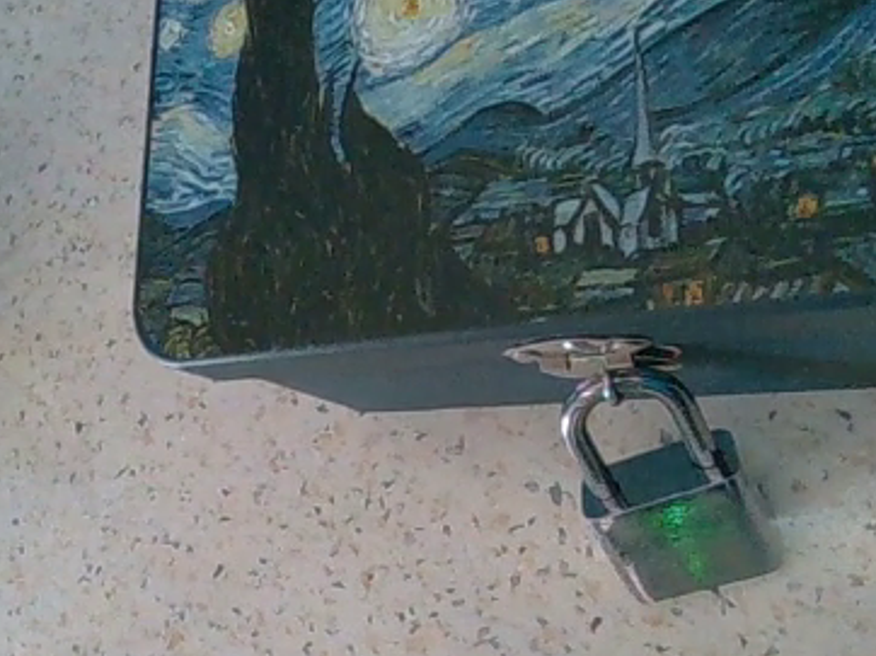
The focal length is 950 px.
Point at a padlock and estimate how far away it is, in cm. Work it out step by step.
Pixel: (678, 521)
Edge pixels: (589, 519), (734, 447)
Apparent span = √((734 - 589)² + (519 - 447)²) = 162 px
True span ≈ 2.9 cm
Distance = focal length · true span / apparent span = 950 · 2.9 / 162 = 17.0 cm
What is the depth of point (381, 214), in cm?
16.1
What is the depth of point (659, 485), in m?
0.176
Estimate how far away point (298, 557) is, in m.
0.249
